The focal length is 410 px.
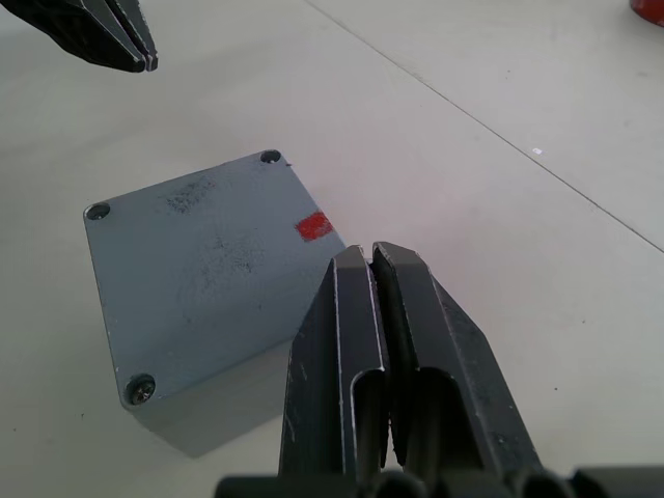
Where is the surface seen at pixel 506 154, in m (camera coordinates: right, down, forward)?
(0.104, -0.055, 0.245)

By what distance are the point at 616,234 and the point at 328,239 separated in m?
0.161

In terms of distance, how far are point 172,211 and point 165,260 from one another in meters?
0.021

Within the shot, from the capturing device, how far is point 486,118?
0.267 m

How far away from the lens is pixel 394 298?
0.072m

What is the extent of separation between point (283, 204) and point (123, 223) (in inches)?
2.05

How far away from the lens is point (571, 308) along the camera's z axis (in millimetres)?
176

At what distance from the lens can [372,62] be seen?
313 mm

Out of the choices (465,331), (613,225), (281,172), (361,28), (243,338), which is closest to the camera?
(465,331)

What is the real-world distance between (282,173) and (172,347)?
72mm

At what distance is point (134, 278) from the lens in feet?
0.392

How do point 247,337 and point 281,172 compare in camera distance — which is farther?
point 281,172

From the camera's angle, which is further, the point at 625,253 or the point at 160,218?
the point at 625,253

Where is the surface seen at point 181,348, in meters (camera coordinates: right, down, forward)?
(-0.039, 0.026, 0.106)

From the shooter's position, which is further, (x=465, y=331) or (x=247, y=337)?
(x=247, y=337)

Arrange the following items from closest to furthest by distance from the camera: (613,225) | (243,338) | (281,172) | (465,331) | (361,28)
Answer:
1. (465,331)
2. (243,338)
3. (281,172)
4. (613,225)
5. (361,28)

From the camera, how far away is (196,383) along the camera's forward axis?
0.100m

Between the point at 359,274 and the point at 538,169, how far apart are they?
0.199m

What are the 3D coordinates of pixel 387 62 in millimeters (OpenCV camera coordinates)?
(42, -140, 313)

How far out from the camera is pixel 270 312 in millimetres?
112

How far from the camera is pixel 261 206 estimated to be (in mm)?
139

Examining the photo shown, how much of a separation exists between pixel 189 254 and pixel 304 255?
3.5cm

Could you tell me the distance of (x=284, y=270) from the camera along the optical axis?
12.2cm
